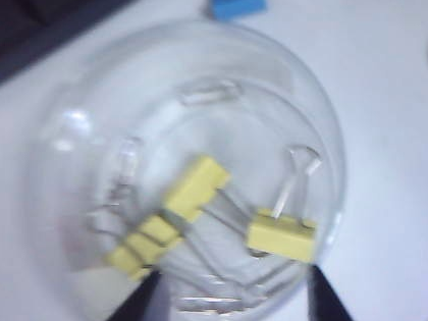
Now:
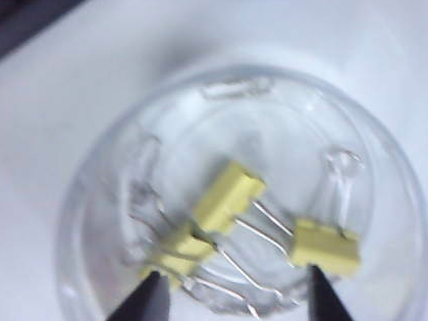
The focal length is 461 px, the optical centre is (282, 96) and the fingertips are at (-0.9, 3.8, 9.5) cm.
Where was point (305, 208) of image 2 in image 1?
[266, 200]
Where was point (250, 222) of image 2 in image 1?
[215, 212]
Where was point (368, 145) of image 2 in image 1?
[325, 142]
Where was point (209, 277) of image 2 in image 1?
[175, 268]
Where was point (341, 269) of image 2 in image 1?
[300, 254]
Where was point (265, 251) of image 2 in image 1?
[229, 242]
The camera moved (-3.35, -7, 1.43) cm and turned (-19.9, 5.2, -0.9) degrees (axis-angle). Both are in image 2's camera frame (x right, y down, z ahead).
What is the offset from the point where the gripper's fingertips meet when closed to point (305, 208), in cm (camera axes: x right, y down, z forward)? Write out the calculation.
Same point in image 1: (266, 200)
Lens distortion: small
Corrected for the turn = (266, 200) rotated by (19.9, -5.2, 0.9) degrees = (224, 37)
Parallax in y = 37 − 208 = -171 px
Pixels from centre = 37 − 96 = -59 px
Depth = (focal length × move down − pixels from centre × move ahead) / parallax = (461 × (-7) − (-59) × 1.43) / (-171) = (-3227 − (-84.37)) / (-171) = -3142.63 / (-171) = 18.4 cm
Right of the camera = (x − centre x) × depth / focal length = (305 − 282) × 18.4 / 461 = 0.9 cm
Down from the camera = (y − centre y) × depth / focal length = (208 − 96) × 18.4 / 461 = 4.5 cm
From the fingertips = (right, down, depth) − fingertips = (0.9, 4.5, 18.4) − (-0.9, 3.8, 9.5) = (1.8, 0.7, 8.9) cm
Between the fingers? no
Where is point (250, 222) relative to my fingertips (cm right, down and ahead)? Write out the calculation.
Same point in image 1: (215, 212)
Lens distortion: small
Corrected for the turn = (215, 212) rotated by (19.9, -5.2, 0.9) degrees = (173, 48)
Parallax in y = 48 − 222 = -174 px
Pixels from centre = 48 − 96 = -48 px
Depth = (focal length × move down − pixels from centre × move ahead) / parallax = (461 × (-7) − (-48) × 1.43) / (-174) = (-3227 − (-68.64)) / (-174) = -3158.36 / (-174) = 18.2 cm
Right of the camera = (x − centre x) × depth / focal length = (250 − 282) × 18.2 / 461 = -1.3 cm
Down from the camera = (y − centre y) × depth / focal length = (222 − 96) × 18.2 / 461 = 5.0 cm
From the fingertips = (right, down, depth) − fingertips = (-1.3, 5.0, 18.2) − (-0.9, 3.8, 9.5) = (-0.4, 1.2, 8.7) cm
Between the fingers? no
